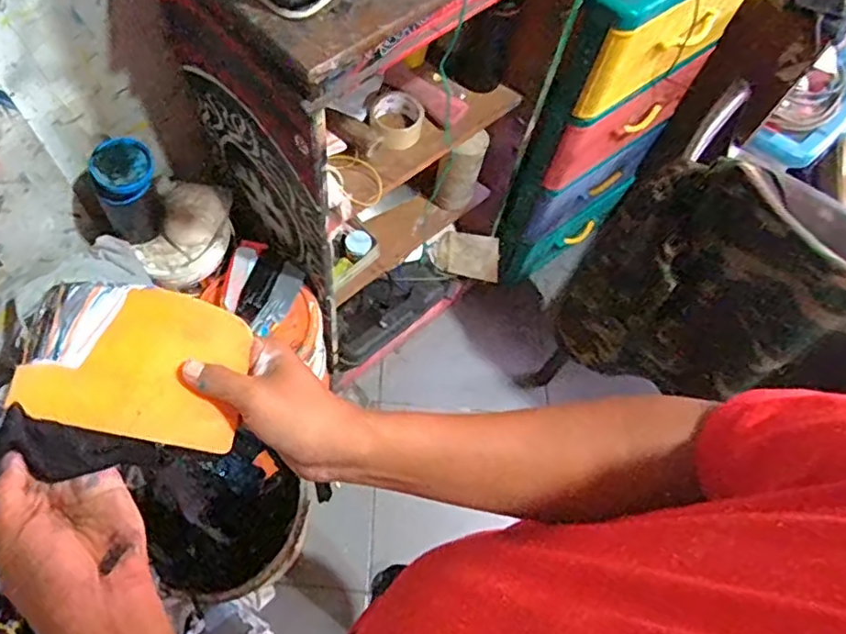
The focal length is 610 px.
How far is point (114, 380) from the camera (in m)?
0.402
